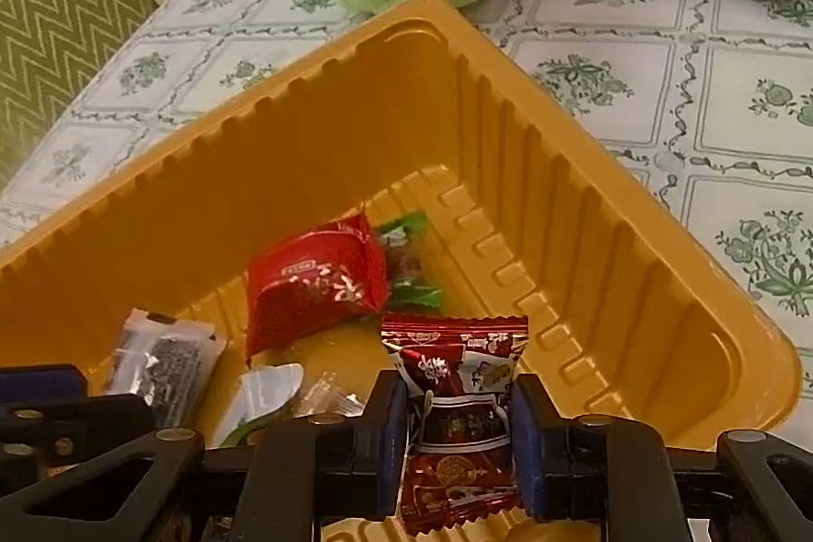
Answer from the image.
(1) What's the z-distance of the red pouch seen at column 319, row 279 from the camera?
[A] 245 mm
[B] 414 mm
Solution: A
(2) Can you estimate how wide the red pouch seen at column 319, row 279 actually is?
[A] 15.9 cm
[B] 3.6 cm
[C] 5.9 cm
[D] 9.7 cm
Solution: B
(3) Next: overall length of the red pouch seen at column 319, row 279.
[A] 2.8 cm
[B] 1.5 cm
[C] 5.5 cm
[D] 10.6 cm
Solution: C
